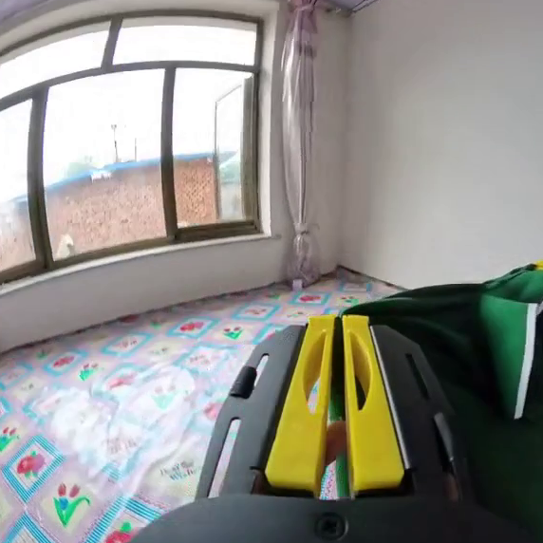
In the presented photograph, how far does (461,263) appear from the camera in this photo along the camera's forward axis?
1.393m

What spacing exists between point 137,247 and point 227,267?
680 mm

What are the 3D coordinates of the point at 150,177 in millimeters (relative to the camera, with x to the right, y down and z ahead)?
(-907, -702, 1872)

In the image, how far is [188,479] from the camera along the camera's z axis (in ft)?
1.876

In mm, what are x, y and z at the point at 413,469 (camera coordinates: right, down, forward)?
(34, 50, 48)

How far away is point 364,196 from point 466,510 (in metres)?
2.154

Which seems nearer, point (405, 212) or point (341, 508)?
point (341, 508)

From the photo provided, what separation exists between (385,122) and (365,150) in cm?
27.1

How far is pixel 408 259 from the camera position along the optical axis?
1.740 metres

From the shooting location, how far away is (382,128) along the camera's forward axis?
1.718 metres

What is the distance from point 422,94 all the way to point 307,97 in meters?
0.796

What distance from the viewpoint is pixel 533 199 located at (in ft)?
3.108

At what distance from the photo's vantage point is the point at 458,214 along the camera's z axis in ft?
4.462

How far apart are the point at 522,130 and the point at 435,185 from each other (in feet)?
2.171

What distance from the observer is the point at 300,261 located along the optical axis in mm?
2108

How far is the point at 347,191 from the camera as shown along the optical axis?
2101mm

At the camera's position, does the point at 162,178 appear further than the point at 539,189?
Yes

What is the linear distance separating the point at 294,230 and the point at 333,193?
1.451ft

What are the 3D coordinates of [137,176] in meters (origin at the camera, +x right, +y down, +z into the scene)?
(-0.996, -0.706, 1.828)

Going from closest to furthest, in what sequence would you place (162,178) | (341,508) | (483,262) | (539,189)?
(341,508)
(539,189)
(483,262)
(162,178)

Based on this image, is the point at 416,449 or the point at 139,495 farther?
the point at 139,495

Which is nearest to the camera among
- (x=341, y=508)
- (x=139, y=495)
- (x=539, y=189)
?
(x=341, y=508)

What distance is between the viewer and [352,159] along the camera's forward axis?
1990 millimetres
